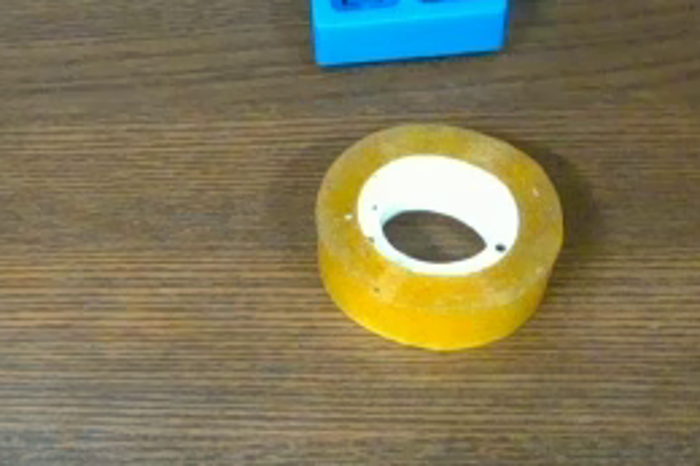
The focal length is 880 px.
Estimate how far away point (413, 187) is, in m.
0.215
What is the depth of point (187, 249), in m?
0.229
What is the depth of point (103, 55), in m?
0.265
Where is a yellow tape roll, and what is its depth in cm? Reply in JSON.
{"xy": [421, 168], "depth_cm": 21.3}
